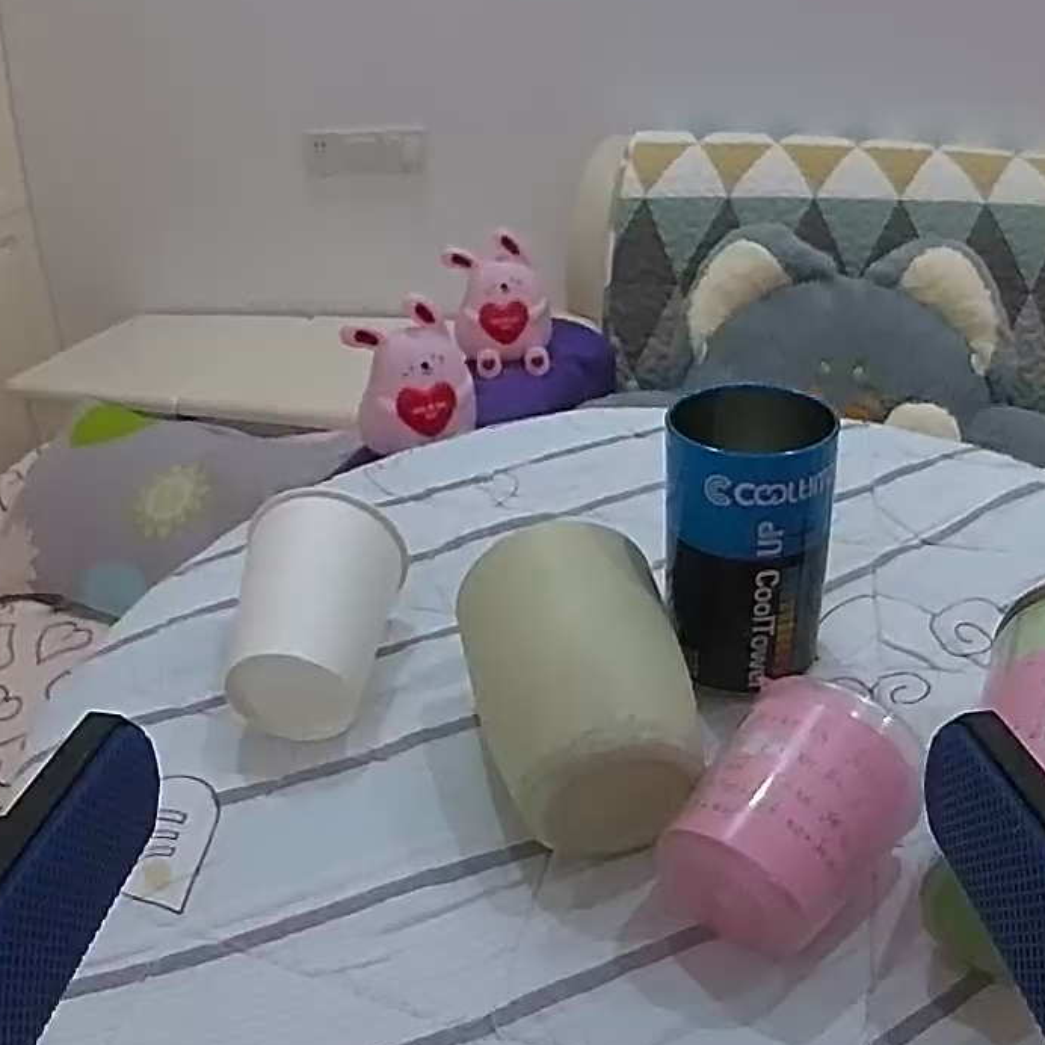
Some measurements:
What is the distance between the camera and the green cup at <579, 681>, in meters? approximately 0.288 meters
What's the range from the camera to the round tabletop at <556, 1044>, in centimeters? approximately 22.7 centimeters
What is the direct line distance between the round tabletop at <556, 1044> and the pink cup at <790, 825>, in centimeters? approximately 9.2 centimeters
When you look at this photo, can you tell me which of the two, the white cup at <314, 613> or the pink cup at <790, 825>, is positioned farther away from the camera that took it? the white cup
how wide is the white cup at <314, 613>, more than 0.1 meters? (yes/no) no
